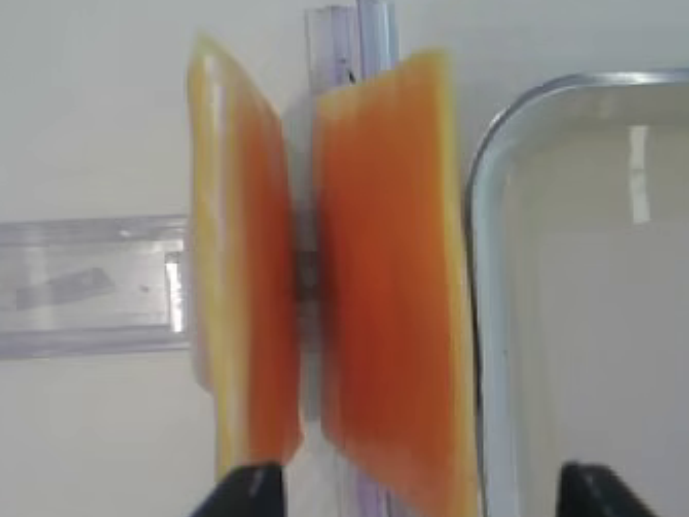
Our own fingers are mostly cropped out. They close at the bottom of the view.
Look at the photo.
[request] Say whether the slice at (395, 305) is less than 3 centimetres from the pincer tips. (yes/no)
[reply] no
